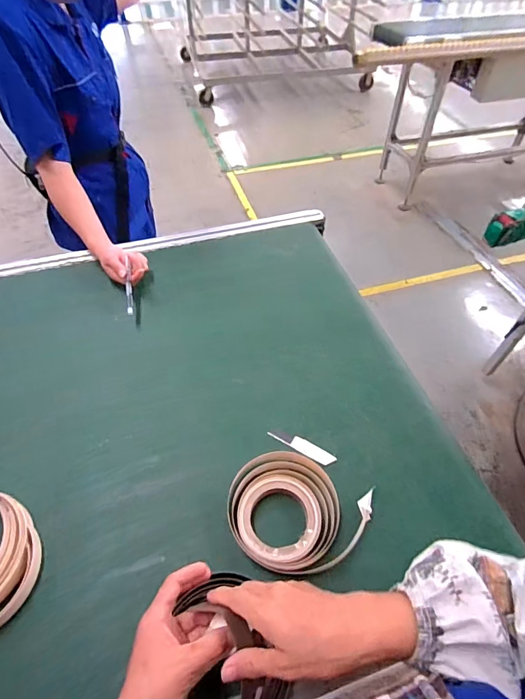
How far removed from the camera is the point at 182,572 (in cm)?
38.5

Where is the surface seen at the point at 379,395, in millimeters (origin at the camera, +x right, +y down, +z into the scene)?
(194, 76, 646)

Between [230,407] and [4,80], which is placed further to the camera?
[4,80]

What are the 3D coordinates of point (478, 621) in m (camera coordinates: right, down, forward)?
(0.168, 0.212, 0.302)

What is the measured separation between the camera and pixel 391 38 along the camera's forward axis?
2.10 m

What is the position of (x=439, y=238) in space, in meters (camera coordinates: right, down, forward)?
(1.148, -0.721, 2.517)

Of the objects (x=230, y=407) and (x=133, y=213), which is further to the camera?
(x=133, y=213)

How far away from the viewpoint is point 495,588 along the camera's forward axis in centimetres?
32.6

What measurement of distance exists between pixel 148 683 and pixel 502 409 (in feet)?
6.14

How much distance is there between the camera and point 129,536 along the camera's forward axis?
520 millimetres

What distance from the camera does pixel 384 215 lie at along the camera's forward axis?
2585mm

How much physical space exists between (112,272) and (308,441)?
504 mm

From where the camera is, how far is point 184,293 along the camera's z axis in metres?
0.80

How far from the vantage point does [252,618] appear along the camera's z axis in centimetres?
33.7

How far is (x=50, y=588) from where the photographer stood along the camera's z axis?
19.35 inches

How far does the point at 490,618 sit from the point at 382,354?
444 mm

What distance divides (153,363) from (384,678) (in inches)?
21.62

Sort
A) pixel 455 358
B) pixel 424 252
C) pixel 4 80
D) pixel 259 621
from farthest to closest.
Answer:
pixel 424 252, pixel 455 358, pixel 4 80, pixel 259 621

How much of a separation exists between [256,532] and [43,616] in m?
0.28

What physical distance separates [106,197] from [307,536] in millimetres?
973

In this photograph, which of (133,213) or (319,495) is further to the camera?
(133,213)

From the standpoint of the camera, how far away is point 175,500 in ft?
1.82

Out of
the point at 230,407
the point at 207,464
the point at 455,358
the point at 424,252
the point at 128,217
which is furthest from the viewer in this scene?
the point at 424,252
